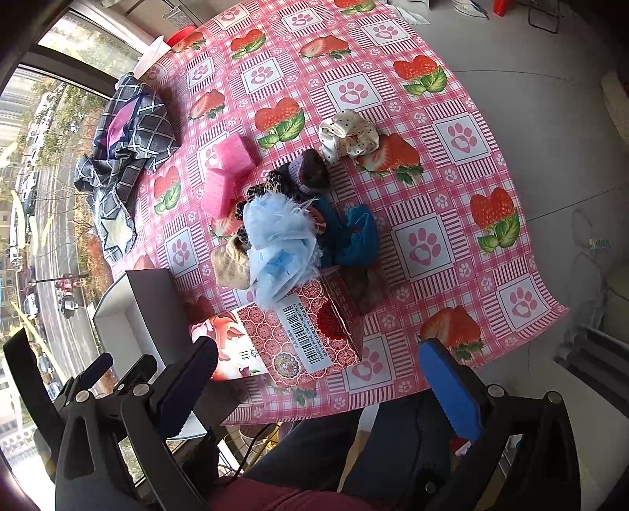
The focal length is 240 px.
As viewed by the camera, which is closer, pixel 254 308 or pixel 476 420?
pixel 476 420

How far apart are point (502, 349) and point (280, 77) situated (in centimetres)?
52.5

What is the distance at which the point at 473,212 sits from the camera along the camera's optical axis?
0.898ft

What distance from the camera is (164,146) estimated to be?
34.4 centimetres

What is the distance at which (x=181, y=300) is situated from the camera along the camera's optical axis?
0.381 m

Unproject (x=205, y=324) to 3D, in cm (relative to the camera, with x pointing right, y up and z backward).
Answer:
(-15.3, -7.6, -30.0)

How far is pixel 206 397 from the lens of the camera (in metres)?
0.312

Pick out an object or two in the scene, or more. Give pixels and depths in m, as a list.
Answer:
- red patterned carton (315, 334): 0.175 m

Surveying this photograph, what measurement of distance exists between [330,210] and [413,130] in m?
0.172

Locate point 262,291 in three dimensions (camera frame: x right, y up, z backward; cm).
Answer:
(-3.8, -1.5, -16.6)

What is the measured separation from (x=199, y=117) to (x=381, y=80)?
1.087ft

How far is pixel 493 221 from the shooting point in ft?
0.873

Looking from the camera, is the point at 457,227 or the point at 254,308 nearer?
the point at 254,308

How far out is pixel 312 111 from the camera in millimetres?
311

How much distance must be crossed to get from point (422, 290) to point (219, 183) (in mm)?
313

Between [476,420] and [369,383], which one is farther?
[369,383]

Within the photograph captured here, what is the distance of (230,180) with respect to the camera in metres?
0.308

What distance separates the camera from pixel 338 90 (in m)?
0.299
